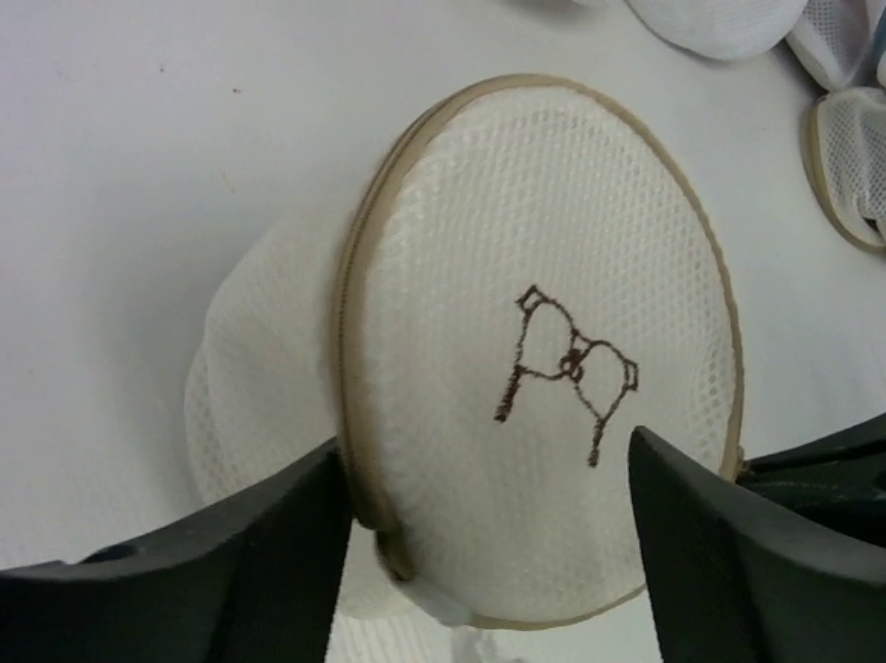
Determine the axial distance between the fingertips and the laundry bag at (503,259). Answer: 1.5 inches along the approach axis.
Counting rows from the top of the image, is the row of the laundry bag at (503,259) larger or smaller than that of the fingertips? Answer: The row number is smaller for the laundry bag at (503,259).
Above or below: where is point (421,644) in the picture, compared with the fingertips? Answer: Point (421,644) appears below the fingertips in the picture.
